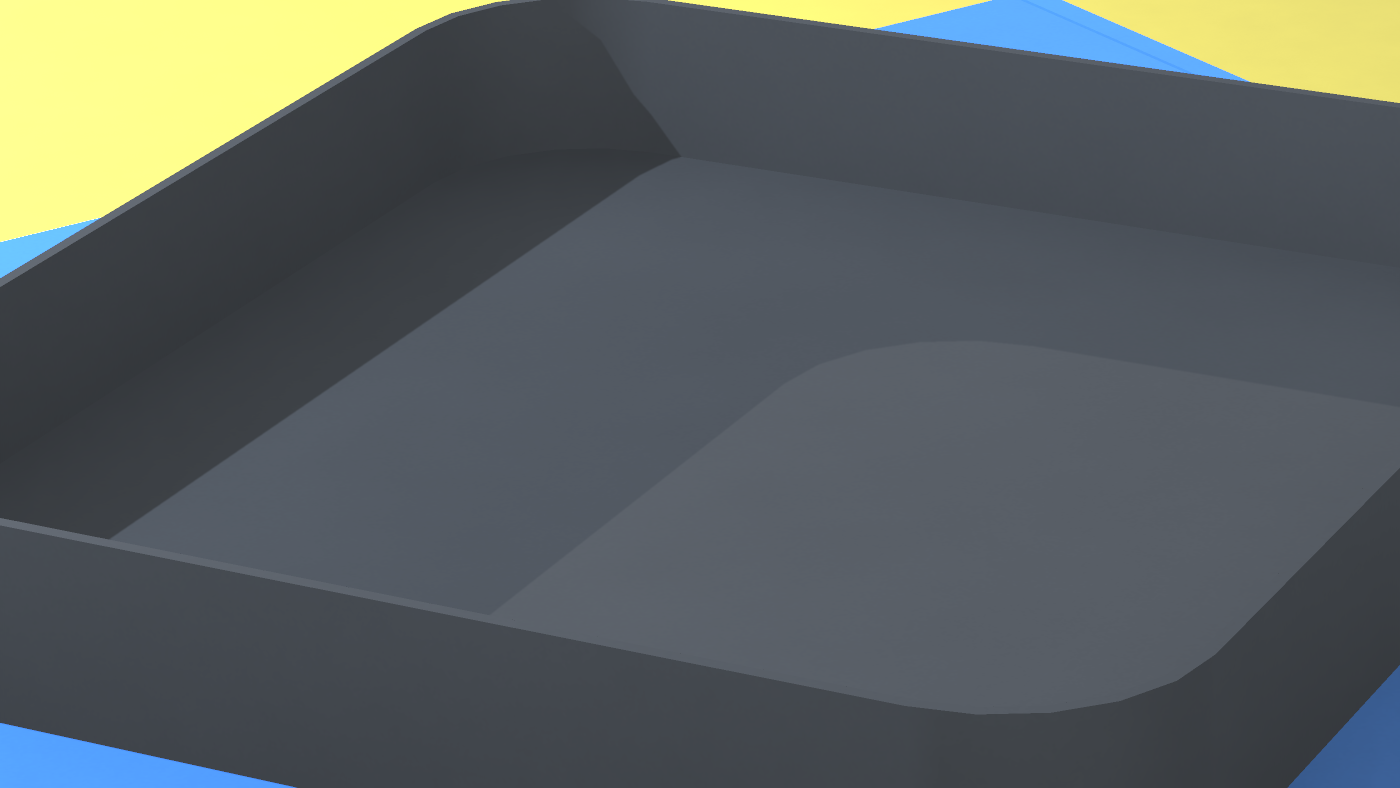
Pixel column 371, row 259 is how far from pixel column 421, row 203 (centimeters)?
~2.6 cm
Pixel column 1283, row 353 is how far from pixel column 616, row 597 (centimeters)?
~13.2 cm
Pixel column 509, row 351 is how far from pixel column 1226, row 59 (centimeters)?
~192.9 cm
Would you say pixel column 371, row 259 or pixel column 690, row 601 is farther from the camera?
Pixel column 371, row 259
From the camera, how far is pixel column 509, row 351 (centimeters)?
~87.9 cm
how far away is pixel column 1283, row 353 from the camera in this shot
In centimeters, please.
~86.8 cm
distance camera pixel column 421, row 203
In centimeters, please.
~94.0 cm
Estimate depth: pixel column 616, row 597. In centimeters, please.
~79.2 cm
